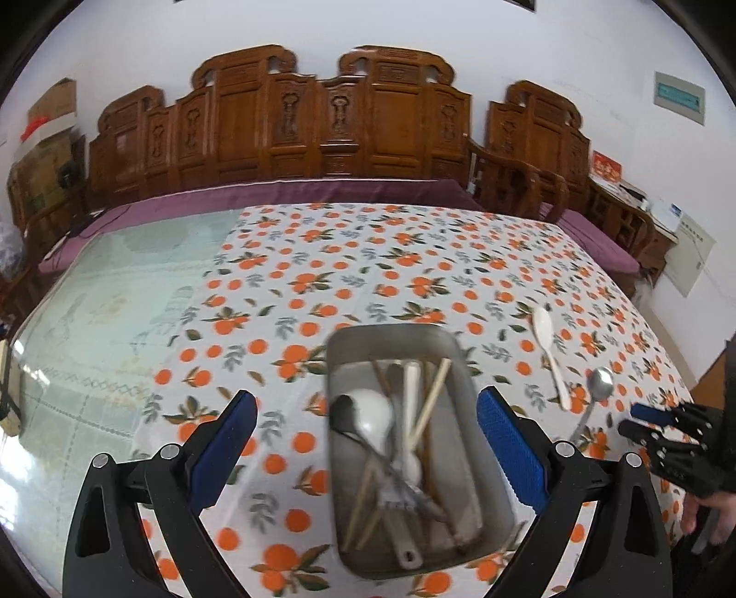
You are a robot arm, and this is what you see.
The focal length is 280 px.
Q: how far away is the surface at (474, 544) from the surface at (461, 144)
A: 137.6 centimeters or so.
Q: Measure how far the surface at (319, 427) and the surface at (293, 474) are from each other.
A: 5.1 centimeters or so.
Q: I need to know: is the surface at (506, 248) nearer the camera than the surface at (577, 349) is? Return a boolean.
A: False
